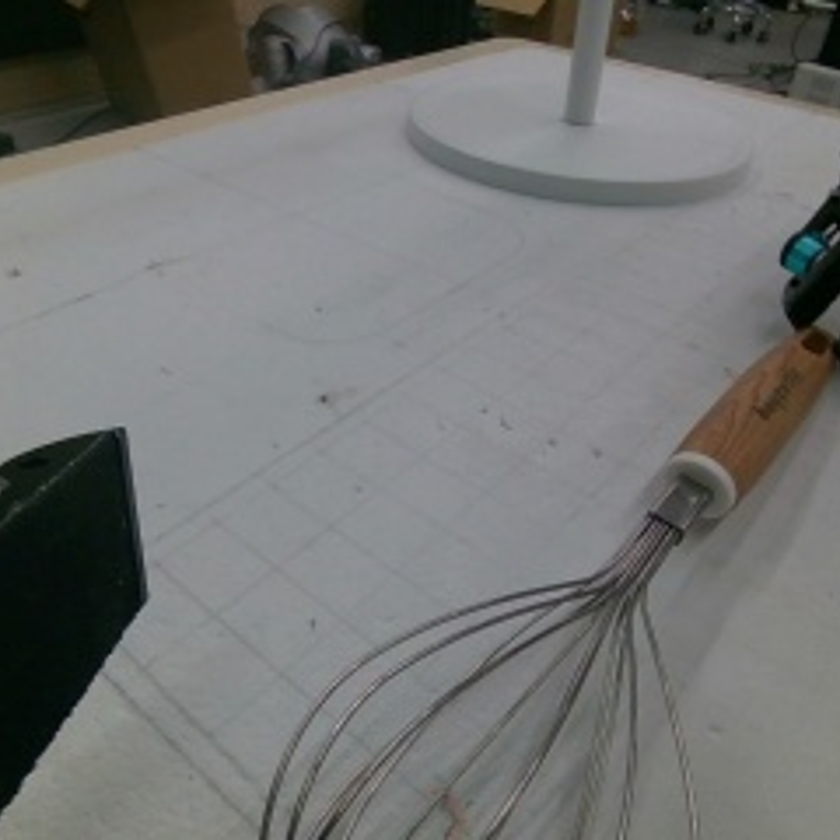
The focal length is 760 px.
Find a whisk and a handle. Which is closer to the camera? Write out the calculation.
Whisk: pixel (481, 719), depth ≈ 16.4 cm
Handle: pixel (729, 449), depth ≈ 20.5 cm
Compare the depths: 16.4 < 20.5
Closer to the camera: whisk
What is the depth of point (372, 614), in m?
0.18
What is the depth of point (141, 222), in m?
0.35
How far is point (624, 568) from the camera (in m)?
0.20
